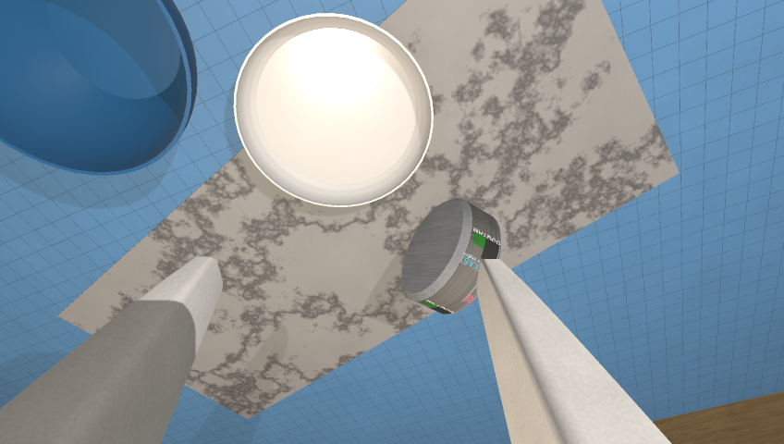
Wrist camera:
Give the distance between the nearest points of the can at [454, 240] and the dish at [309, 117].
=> roughly 3.8 centimetres
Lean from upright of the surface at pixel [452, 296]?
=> roughly 84 deg
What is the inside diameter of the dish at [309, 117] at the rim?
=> roughly 13.0 centimetres
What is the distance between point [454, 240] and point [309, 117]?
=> roughly 13.3 centimetres
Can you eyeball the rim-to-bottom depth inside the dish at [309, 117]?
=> roughly 1.7 centimetres
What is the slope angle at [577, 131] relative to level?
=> roughly 0 deg
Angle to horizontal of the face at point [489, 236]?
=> roughly 65 deg
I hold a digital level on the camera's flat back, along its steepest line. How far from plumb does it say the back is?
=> roughly 56 deg
